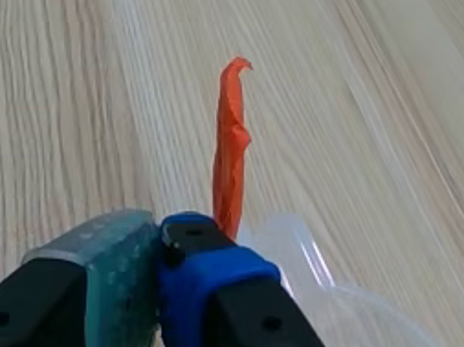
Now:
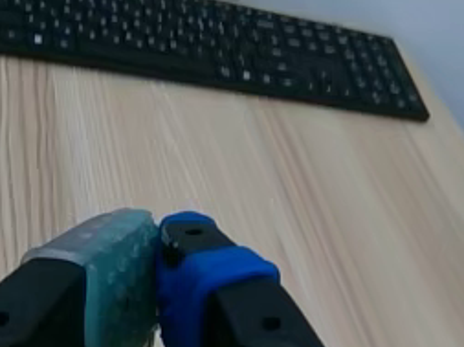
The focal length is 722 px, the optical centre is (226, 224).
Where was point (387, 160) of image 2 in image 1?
[463, 7]
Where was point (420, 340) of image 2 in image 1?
out of view
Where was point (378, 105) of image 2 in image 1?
out of view
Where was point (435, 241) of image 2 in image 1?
out of view
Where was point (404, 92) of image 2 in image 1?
out of view
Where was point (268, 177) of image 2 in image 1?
[332, 23]
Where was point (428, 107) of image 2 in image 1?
out of view
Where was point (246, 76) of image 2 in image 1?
out of view
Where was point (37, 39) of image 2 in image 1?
out of view
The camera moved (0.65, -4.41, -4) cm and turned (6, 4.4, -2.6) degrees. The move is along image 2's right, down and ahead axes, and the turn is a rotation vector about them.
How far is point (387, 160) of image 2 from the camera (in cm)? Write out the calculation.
In image 1: (463, 7)
Lens distortion: small
With the camera's turn undone = (463, 7) rotated by (-6, -4.4, 2.6) degrees = (405, 100)
Shift in y = 100 - 160 = -60 px
Pixels from centre = 100 - 224 = -124 px
Depth = (focal length * move down - pixels from centre * move ahead) / shift = (722 * (-4.41) - (-124) * (-4)) / (-60) = (-3184.02 - 496) / (-60) = -3680.02 / (-60) = 61.3 cm
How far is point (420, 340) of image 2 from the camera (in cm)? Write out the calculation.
In image 1: out of view, so can't triangulate
Estimated depth ~ 47.0 cm
